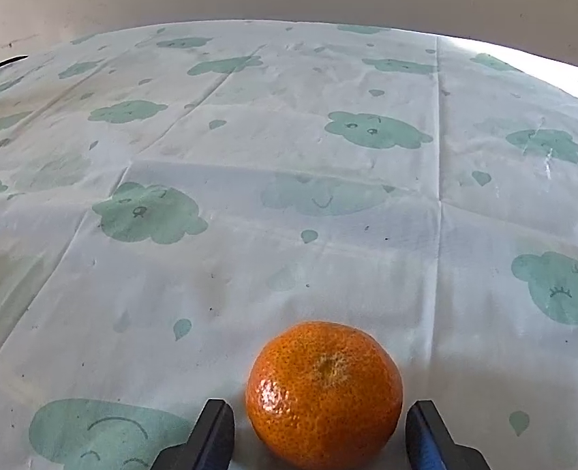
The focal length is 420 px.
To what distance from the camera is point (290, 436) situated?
9.3 centimetres

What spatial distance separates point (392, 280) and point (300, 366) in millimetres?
70

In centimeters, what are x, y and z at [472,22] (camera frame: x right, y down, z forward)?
(33.0, -41.5, 66.7)

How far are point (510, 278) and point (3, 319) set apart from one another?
22.0 cm

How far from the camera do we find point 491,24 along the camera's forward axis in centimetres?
65.6

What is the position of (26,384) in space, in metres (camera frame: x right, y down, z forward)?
(-0.101, 0.052, 0.130)

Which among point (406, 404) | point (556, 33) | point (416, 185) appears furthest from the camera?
point (556, 33)

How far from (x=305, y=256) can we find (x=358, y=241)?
0.024m

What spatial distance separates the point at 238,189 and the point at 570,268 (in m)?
0.161

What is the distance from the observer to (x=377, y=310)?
14.7 cm

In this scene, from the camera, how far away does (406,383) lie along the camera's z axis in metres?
0.124

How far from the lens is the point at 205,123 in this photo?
26.4 centimetres

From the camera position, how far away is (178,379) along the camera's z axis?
0.428ft

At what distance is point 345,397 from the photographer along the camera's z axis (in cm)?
9.3

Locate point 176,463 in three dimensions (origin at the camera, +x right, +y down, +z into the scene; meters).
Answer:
(-0.026, 0.049, 0.079)

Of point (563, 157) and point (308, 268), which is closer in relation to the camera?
point (308, 268)

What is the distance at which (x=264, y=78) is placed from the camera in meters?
0.319

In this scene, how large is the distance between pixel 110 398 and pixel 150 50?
40.5 cm

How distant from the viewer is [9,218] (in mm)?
209

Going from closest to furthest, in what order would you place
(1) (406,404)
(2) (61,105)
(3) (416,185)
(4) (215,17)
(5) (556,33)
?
(1) (406,404)
(3) (416,185)
(2) (61,105)
(5) (556,33)
(4) (215,17)

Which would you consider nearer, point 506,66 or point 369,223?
point 369,223

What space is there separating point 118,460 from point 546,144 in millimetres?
294

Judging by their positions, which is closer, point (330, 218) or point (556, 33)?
point (330, 218)
